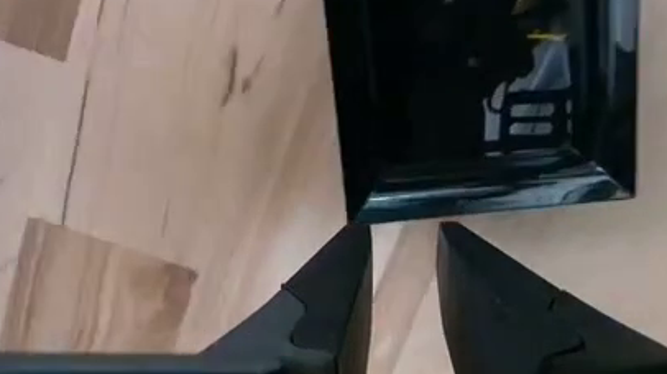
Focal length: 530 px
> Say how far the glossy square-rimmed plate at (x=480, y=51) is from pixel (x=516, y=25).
They're about 9 mm apart.
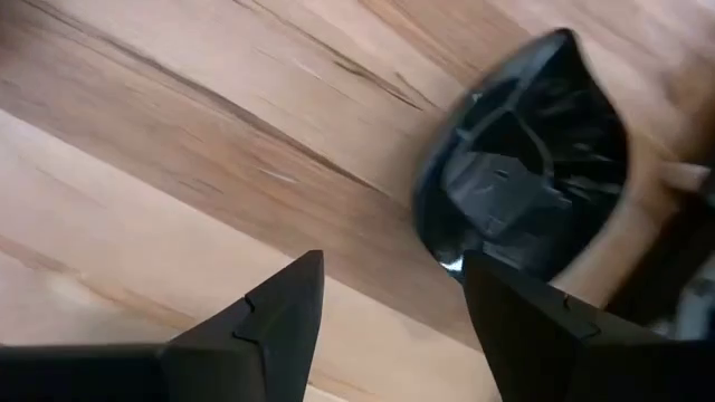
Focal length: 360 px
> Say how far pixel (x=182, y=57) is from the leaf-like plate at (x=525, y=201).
They're about 142 mm apart.
